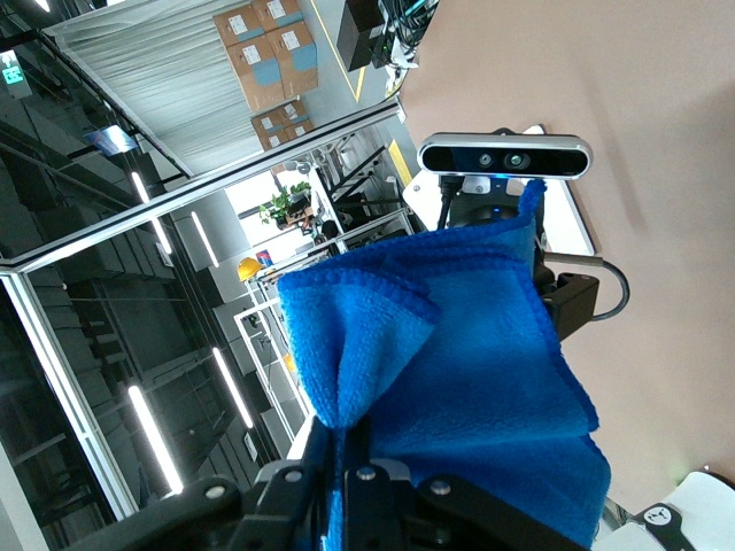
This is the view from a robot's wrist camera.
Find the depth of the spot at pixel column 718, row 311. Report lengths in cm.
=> 54.7 cm
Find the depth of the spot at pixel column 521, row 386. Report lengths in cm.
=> 15.8 cm
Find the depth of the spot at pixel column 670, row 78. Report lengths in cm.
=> 48.6 cm
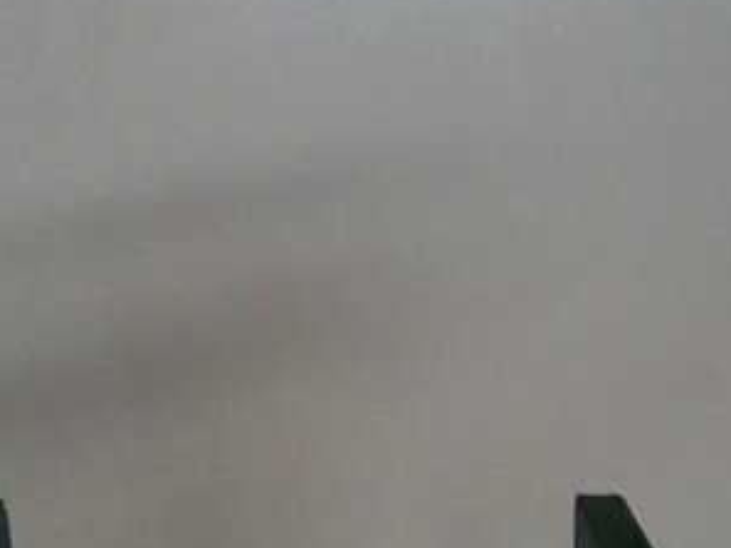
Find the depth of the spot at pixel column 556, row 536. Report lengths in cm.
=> 71.1 cm
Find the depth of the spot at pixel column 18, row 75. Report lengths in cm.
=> 62.4 cm
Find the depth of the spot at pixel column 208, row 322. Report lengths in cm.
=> 66.8 cm
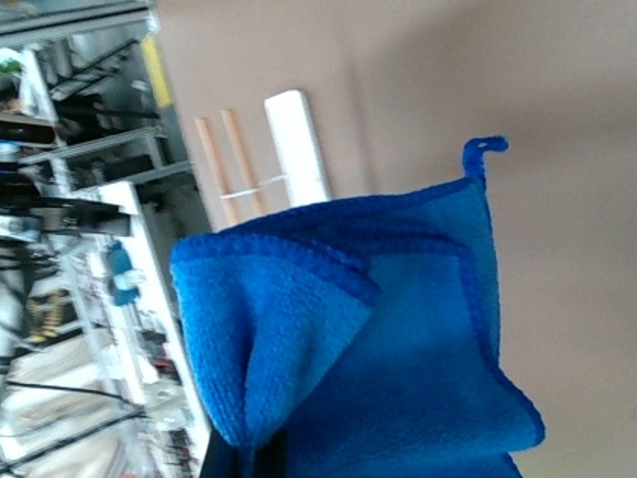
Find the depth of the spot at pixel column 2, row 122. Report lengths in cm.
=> 48.2 cm
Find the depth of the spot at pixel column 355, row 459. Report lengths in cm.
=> 14.9 cm
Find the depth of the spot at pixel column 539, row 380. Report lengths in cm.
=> 60.6 cm
